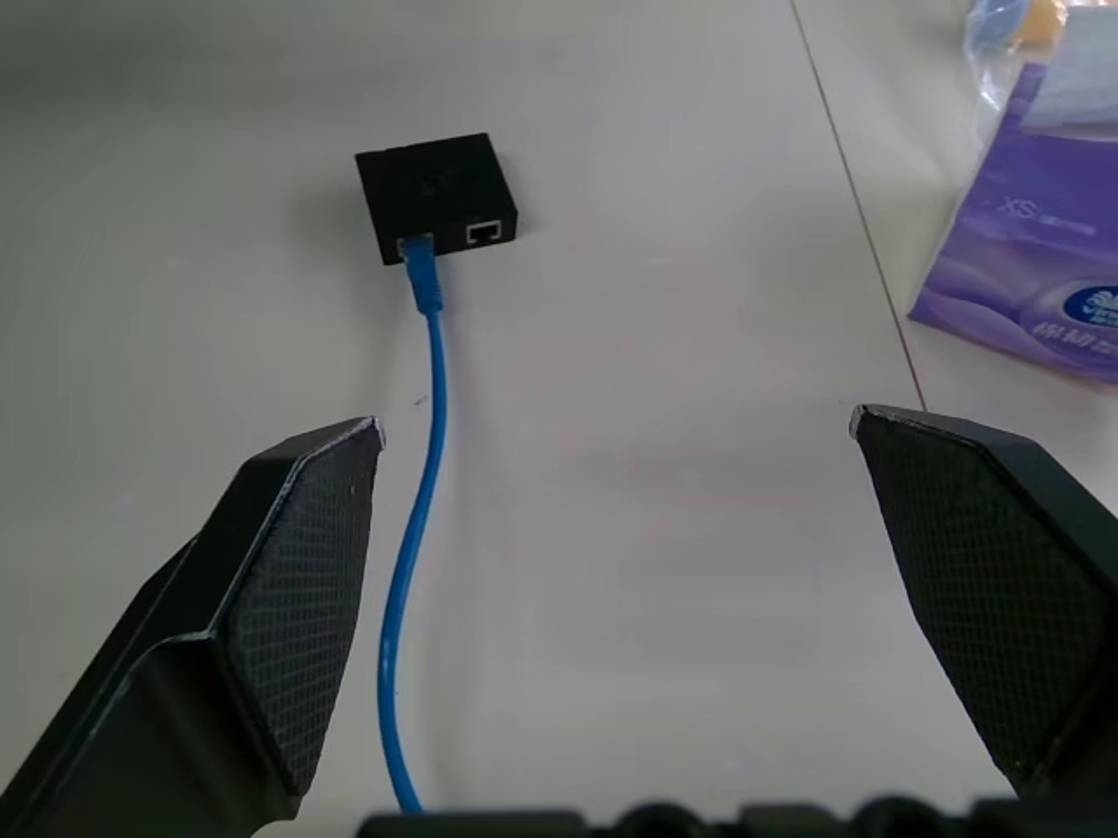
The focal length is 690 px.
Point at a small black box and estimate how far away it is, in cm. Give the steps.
Location: (444, 187)
Endpoints: (371, 209), (505, 184)
Size in the image = √((505 − 371)² + (209 − 184)²) = 136 px
True size ≈ 5.5 cm
Distance from the camera = focal length × true size ÷ size in the image = 690 × 5.5 ÷ 136 = 27.9 cm
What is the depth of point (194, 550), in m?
0.065
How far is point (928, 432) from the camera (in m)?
0.084
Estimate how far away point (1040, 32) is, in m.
0.334
